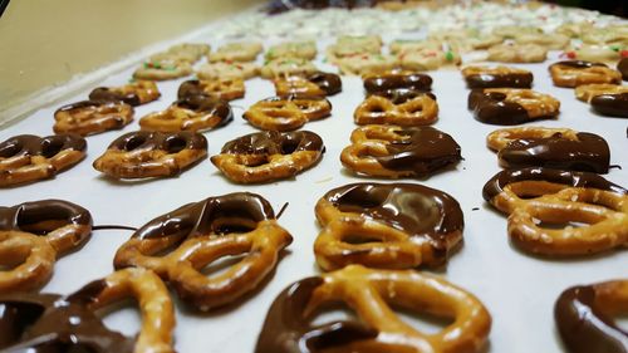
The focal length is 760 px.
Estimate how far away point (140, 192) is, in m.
0.25
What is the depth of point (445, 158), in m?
0.25
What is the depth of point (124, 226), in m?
0.23
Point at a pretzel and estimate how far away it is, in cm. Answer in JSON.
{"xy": [207, 246], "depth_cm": 19.9}
